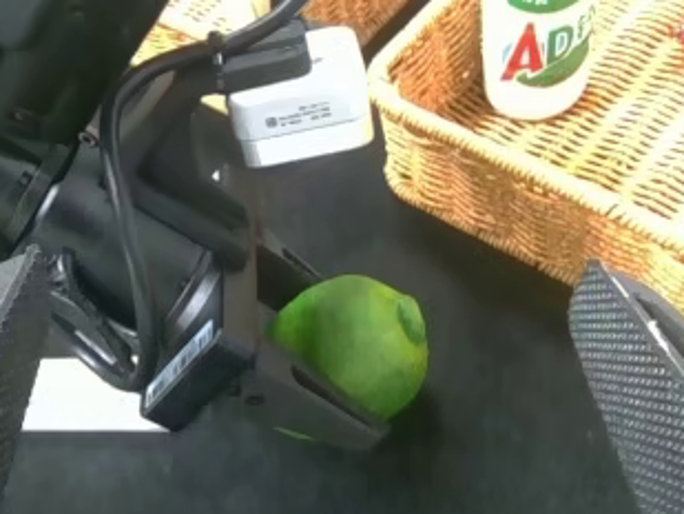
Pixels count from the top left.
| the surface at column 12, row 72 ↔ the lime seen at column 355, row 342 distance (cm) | 15.3 |
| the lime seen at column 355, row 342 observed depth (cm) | 27.8 |
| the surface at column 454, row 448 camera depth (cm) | 30.8 |
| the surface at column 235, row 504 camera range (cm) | 31.1 |
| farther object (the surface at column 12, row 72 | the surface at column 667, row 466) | surface at column 12, row 72 |
